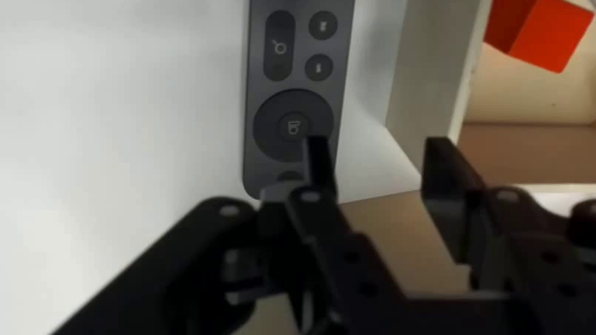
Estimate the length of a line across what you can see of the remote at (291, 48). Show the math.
Physical size ~ 4.5 cm
Opposite edges: (246, 47), (348, 51)
Size in the image = sqrt((348 - 246)**2 + (51 - 47)**2) = 102 px
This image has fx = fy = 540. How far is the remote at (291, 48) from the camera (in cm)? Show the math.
Depth = focal length * physical size / size in the image = 540 * 4.5 / 102 = 23.8 cm
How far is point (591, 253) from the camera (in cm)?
11.4
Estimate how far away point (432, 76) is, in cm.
22.0
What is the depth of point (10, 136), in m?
0.245
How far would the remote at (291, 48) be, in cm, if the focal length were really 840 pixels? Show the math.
Depth = focal length * physical size / size in the image = 840 * 4.5 / 102 = 37.1 cm
